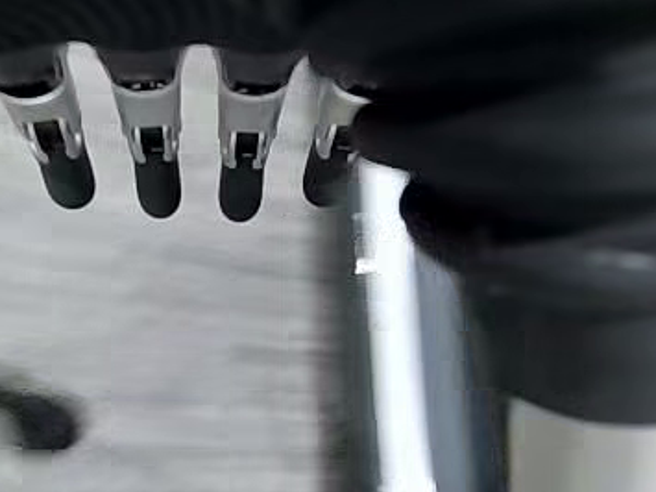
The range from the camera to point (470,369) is 710 millimetres.
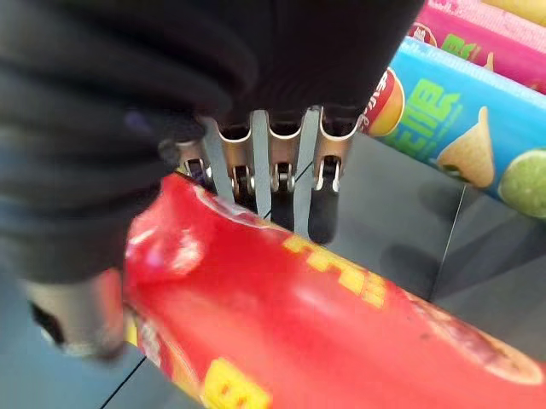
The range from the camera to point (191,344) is 83 millimetres.
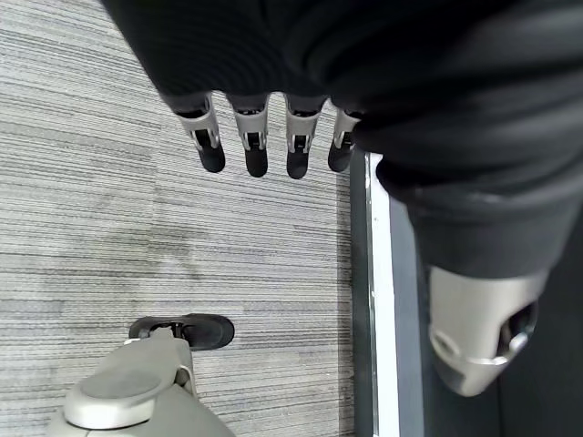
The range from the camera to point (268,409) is 605 millimetres.
